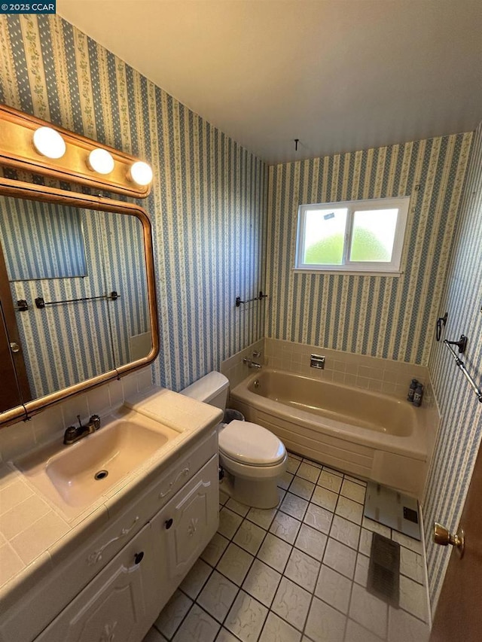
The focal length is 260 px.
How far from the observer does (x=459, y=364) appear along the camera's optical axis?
1.18m

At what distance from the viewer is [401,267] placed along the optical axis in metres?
2.14

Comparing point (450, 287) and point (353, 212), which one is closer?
point (450, 287)

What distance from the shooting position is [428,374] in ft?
6.91

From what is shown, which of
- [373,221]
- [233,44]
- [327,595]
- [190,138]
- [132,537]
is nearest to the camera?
[132,537]

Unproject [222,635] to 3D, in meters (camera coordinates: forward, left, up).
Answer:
(1.14, 0.08, -1.38)

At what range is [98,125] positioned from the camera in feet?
3.75

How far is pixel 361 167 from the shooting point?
213 centimetres

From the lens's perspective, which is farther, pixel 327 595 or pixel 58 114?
pixel 327 595

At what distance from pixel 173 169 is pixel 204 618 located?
228 centimetres

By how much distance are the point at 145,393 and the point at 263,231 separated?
186 centimetres

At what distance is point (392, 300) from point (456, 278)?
0.55 m

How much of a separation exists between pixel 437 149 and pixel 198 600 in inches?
123

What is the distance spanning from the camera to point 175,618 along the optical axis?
3.93ft

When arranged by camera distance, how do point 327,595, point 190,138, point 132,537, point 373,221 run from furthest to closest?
point 373,221
point 190,138
point 327,595
point 132,537

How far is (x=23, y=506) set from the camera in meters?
0.79

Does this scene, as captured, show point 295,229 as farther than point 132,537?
Yes

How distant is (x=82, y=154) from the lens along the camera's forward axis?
1045 millimetres

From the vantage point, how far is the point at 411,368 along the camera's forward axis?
2238 millimetres

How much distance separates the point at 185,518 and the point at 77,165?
1.57 metres

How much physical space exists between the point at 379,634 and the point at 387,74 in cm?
255

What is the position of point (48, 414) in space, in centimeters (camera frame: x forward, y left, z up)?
(107, 79, -38)

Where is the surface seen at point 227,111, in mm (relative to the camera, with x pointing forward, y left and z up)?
(1559, 83, 1258)
